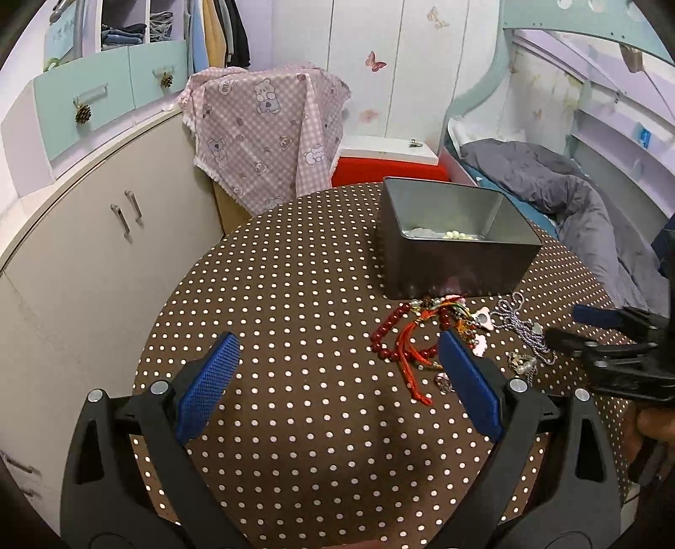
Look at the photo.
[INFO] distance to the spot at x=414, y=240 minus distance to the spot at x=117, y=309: -12.6 inches
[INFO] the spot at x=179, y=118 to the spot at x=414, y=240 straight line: 36.3 inches
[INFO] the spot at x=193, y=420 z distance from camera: 2.4 inches
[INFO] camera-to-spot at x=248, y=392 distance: 6.0 inches
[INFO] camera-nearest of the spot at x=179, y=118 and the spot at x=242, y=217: the spot at x=179, y=118
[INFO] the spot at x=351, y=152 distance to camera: 51.4 inches
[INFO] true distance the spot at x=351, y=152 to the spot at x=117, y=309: 49.5 inches
